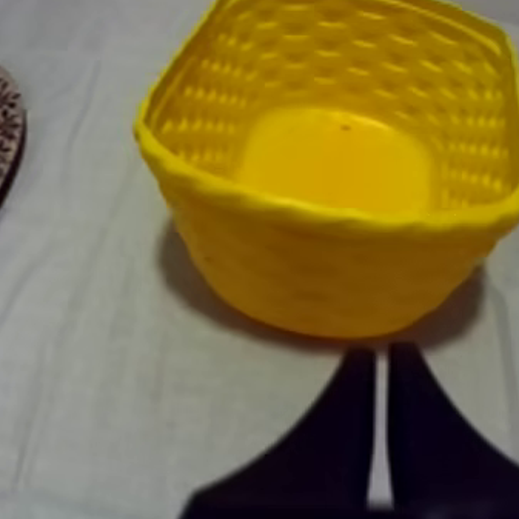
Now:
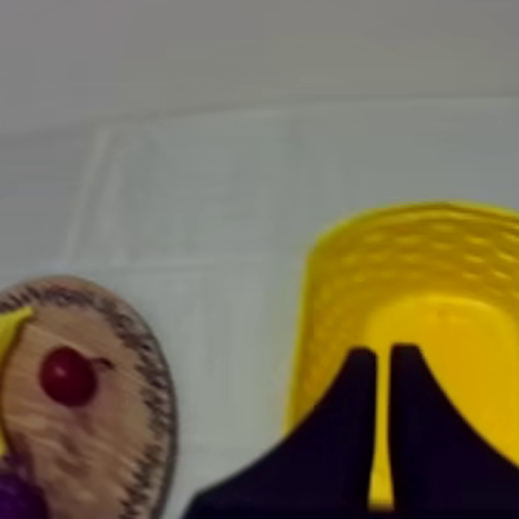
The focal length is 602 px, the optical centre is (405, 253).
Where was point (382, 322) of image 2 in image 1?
[277, 126]
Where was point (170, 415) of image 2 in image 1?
[10, 162]
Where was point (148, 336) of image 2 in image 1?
[17, 96]
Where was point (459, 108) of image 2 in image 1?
hidden
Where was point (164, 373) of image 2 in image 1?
[19, 126]
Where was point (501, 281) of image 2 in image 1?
[417, 102]
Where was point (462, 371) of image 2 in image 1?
[360, 182]
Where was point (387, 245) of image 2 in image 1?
[307, 25]
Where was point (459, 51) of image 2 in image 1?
out of view
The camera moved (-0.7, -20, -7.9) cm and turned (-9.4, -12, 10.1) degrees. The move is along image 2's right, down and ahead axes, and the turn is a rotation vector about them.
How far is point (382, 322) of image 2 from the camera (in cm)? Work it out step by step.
In image 1: (277, 126)
Lens distortion: small
With the camera's turn undone = (277, 126) rotated by (9.4, 12, -10.1) degrees = (372, 38)
Disparity in y = 38 - 322 = -284 px
Pixels from centre = 38 - 253 = -215 px
Depth = (focal length × move down - pixels from centre × move ahead) / disparity = (602 × (-20) - (-215) × (-7.9)) / (-284) = (-12040 - 1698.5) / (-284) = -13738.5 / (-284) = 48.4 cm
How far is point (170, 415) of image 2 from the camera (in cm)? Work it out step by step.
In image 1: (10, 162)
Lens distortion: too large to triangulate
Depth ≈ 43.2 cm
